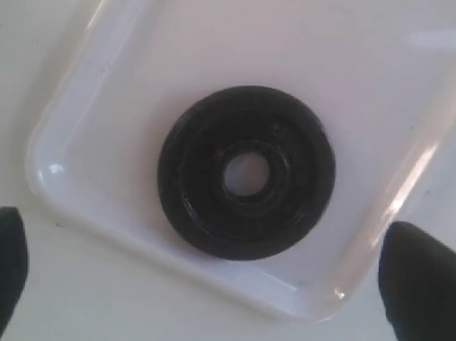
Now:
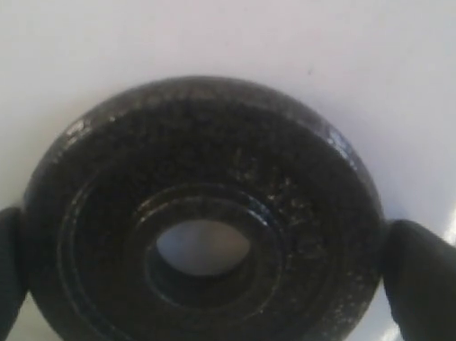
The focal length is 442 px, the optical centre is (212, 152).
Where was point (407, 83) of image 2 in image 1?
[332, 131]
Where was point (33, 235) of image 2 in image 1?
[174, 163]
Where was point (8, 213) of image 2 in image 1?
[161, 154]
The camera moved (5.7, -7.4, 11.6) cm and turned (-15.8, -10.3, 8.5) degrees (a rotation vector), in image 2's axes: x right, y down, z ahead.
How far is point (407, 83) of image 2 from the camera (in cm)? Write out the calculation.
In image 1: (332, 131)
Lens distortion: small
Corrected for the turn = (332, 131) rotated by (15.8, 10.3, -8.5) degrees = (419, -29)
Shift in y = -29 − 83 = -112 px
Pixels from centre = -29 − 152 = -181 px
Depth = (focal length × move down − pixels from centre × move ahead) ÷ shift = (442 × (-7.4) − (-181) × 11.6) ÷ (-112) = (-3270.8 − (-2099.6)) ÷ (-112) = -1171.2 ÷ (-112) = 10.5 cm
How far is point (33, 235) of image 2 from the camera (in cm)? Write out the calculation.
In image 1: (174, 163)
Lens distortion: small
Corrected for the turn = (174, 163) rotated by (15.8, 10.3, -8.5) degrees = (247, 39)
Shift in x = 247 − 33 = 214 px
Pixels from centre = 247 − 212 = 35 px
Depth = (focal length × move right − pixels from centre × move ahead) ÷ shift = (442 × 5.7 − 35 × 11.6) ÷ 214 = (2519.4 − 406) ÷ 214 = 2113.4 ÷ 214 = 9.9 cm
